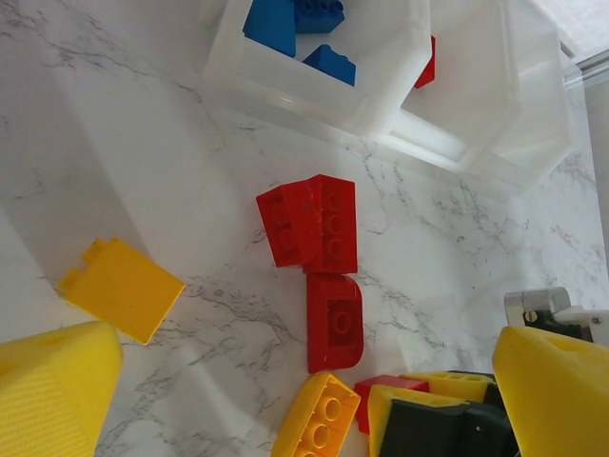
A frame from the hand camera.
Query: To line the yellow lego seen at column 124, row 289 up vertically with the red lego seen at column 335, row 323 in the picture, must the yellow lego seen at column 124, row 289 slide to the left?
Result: No
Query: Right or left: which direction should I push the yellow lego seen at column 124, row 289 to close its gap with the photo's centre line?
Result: Right
